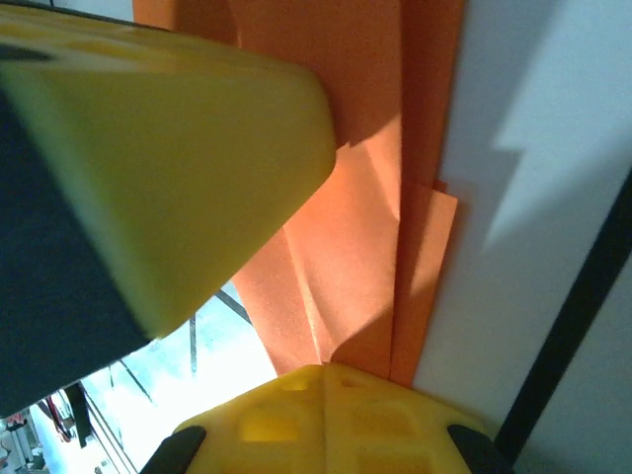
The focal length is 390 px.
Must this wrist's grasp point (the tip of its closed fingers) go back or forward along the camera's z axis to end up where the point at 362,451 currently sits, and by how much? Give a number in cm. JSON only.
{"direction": "back", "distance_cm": 3.5}

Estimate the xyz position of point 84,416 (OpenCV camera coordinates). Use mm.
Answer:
(-202, 153, 337)

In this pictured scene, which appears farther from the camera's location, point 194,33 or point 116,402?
point 116,402

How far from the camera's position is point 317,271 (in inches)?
3.24

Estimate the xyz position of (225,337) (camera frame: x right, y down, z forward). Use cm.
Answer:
(-2.9, 3.1, 12.6)

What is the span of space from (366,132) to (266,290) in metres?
0.051

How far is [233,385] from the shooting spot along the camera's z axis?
0.430 ft

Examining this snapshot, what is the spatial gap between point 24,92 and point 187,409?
0.161 metres

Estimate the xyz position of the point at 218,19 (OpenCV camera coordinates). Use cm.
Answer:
(-2.1, -4.8, 8.3)

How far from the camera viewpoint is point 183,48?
5.1cm

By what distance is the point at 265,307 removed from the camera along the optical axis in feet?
0.335

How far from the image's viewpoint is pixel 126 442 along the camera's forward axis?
26.4 centimetres

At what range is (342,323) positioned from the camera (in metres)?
0.081

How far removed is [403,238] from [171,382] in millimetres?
146

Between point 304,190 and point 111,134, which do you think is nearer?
point 111,134

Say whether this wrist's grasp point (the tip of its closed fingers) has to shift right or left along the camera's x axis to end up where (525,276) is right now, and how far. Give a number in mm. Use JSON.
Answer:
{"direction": "right", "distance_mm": 29}

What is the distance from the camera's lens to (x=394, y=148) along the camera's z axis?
6.2cm

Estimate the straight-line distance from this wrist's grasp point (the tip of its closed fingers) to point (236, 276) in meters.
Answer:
0.038

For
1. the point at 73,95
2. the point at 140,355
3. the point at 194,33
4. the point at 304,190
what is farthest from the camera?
the point at 140,355

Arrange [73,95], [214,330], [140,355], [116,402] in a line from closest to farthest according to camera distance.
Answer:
1. [73,95]
2. [214,330]
3. [140,355]
4. [116,402]

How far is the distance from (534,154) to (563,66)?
11 millimetres

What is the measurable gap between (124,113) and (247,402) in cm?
5.5

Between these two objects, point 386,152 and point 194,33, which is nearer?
point 386,152

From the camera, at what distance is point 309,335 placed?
0.092 m

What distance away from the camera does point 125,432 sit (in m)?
0.259

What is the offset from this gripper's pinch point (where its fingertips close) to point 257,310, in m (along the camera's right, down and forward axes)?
(-0.018, -0.016, 0.012)
